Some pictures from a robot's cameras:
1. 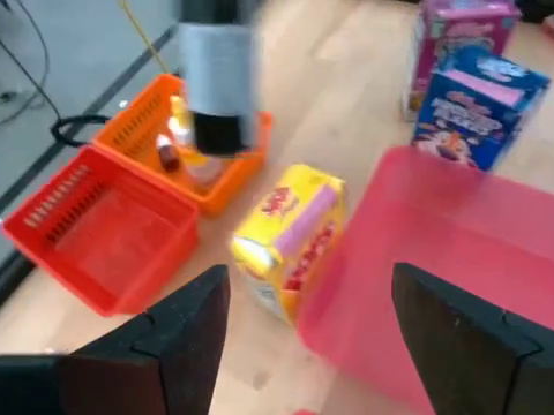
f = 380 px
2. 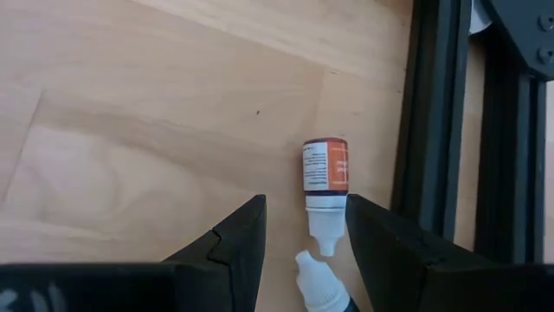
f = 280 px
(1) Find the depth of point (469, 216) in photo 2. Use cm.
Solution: 14.9
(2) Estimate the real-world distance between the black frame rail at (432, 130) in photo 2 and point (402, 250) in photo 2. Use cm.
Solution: 8.6
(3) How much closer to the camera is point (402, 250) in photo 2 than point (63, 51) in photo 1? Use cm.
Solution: 188.5
